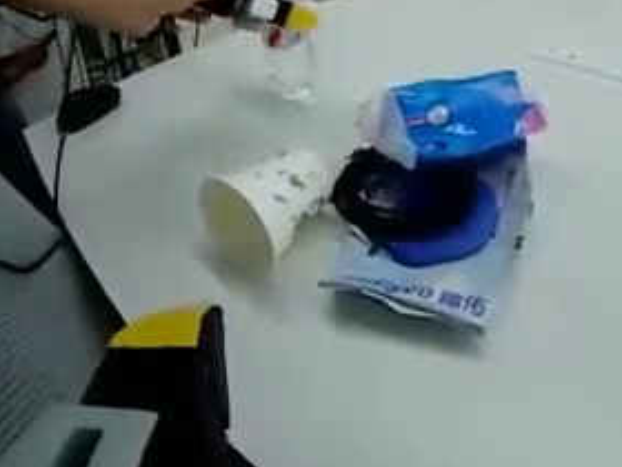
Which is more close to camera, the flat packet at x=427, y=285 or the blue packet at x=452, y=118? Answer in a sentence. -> Between the blue packet at x=452, y=118 and the flat packet at x=427, y=285, the nearer to the camera turns out to be the flat packet.
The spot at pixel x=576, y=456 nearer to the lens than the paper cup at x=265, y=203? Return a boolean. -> true
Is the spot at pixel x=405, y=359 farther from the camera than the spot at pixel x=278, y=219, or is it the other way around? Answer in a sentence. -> Of the spot at pixel x=405, y=359 and the spot at pixel x=278, y=219, the one with the larger depth is the spot at pixel x=278, y=219.
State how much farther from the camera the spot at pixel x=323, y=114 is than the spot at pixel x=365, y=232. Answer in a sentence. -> Subtracting the depth of the spot at pixel x=365, y=232 from that of the spot at pixel x=323, y=114 gives 16.6 cm.
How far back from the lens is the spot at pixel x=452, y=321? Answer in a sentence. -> The spot at pixel x=452, y=321 appears at a camera distance of 26.4 cm.
